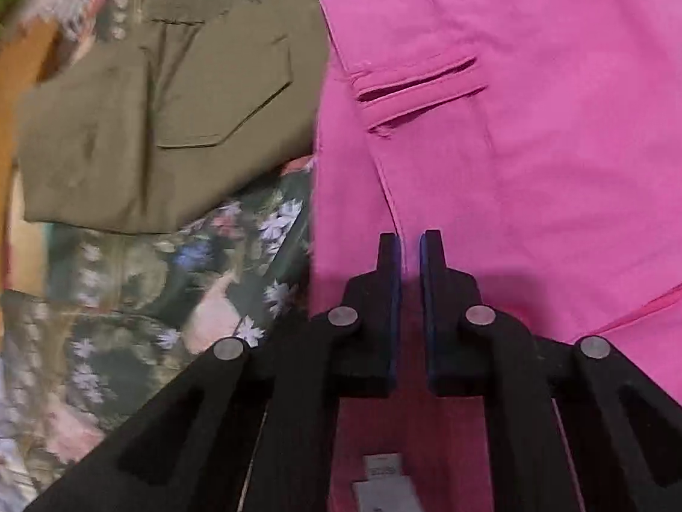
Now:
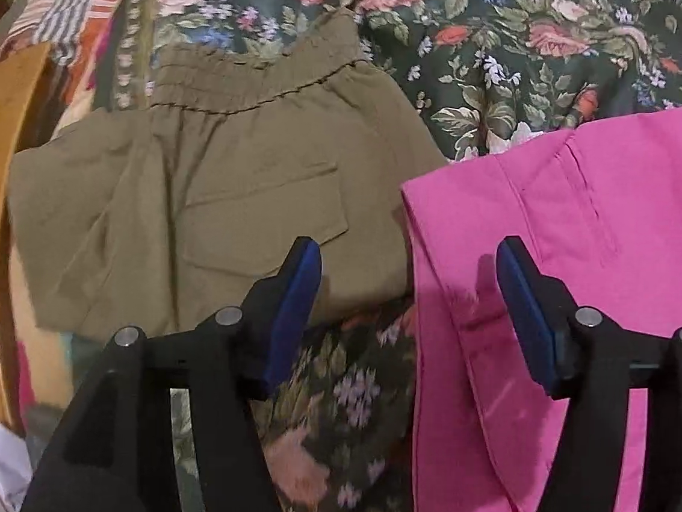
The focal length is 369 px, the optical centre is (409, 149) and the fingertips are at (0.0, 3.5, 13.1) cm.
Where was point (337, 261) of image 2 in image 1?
[279, 112]
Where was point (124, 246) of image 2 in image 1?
[106, 142]
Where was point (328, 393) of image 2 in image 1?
[254, 232]
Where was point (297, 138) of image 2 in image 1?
[256, 24]
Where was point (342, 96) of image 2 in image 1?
out of view
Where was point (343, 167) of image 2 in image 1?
[291, 35]
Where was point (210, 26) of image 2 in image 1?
out of view
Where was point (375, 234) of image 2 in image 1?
[312, 80]
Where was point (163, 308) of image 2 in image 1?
[133, 189]
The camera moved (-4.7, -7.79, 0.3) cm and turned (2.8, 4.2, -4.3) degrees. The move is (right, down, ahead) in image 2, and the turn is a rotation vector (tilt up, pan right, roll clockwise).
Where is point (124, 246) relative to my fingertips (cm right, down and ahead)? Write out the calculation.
Match in image 1: (106, 142)
Lens distortion: too large to triangulate
Estimated depth ≈ 18.6 cm
Right of the camera ≈ -19.1 cm
Down from the camera ≈ 6.4 cm
From the fingertips = (right, down, depth) − fingertips = (-19.1, 6.4, 18.6) − (0.0, 3.5, 13.1) = (-19.1, 2.9, 5.5) cm
Between the fingers? no
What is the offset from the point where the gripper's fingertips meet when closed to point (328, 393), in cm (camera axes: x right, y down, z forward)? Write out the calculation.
Match in image 1: (254, 232)
Lens distortion: too large to triangulate
Estimated depth ≈ 15.0 cm
Right of the camera ≈ -4.0 cm
Down from the camera ≈ 12.0 cm
From the fingertips = (right, down, depth) − fingertips = (-4.0, 12.0, 15.0) − (0.0, 3.5, 13.1) = (-4.0, 8.5, 1.9) cm
Between the fingers? no
